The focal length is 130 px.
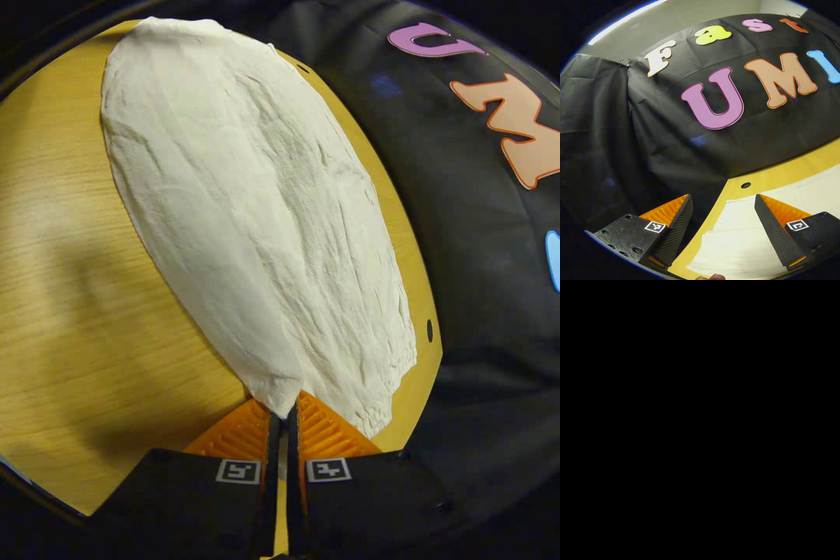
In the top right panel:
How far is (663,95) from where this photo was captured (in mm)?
683

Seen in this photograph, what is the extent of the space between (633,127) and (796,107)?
0.98 meters

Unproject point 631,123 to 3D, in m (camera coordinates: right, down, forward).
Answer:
(-0.482, -0.130, 0.757)

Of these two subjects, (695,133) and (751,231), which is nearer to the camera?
(751,231)

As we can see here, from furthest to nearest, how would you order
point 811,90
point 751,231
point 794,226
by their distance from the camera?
1. point 811,90
2. point 751,231
3. point 794,226

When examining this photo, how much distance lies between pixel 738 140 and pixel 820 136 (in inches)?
18.23

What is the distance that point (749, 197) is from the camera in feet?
1.38

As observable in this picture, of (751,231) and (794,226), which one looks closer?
(794,226)

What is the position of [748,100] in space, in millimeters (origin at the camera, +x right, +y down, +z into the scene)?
(221, -215, 528)

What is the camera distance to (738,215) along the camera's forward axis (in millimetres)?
346

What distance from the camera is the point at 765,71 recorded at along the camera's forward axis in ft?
1.49

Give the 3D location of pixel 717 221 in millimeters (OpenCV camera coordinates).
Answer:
(47, 332, 358)

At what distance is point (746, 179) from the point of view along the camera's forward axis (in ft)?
1.99

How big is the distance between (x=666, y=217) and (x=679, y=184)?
2.385ft

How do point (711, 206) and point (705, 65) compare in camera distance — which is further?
point (711, 206)

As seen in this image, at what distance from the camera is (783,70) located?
415 millimetres

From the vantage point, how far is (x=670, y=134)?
0.71 metres

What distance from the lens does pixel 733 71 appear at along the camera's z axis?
51.4 cm

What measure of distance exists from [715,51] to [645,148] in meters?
0.77

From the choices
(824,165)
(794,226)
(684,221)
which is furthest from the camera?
(824,165)

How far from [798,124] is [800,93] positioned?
0.18m

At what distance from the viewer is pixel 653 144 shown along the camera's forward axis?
0.75 m

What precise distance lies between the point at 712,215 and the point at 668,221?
426mm
